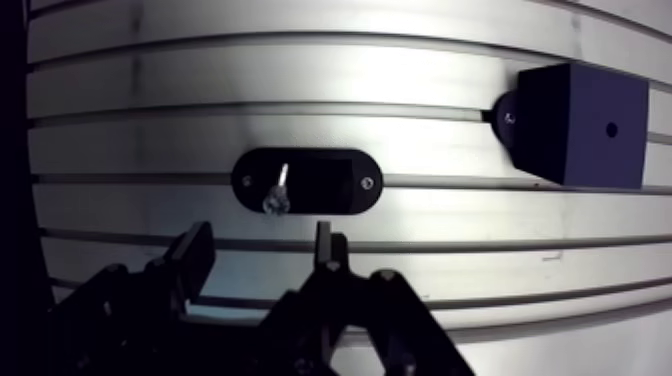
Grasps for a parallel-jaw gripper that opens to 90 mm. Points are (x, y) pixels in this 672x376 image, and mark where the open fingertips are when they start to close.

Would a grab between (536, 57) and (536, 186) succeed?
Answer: Yes

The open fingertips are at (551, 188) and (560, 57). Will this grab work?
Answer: Yes

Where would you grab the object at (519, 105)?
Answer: [[568, 189], [575, 60]]

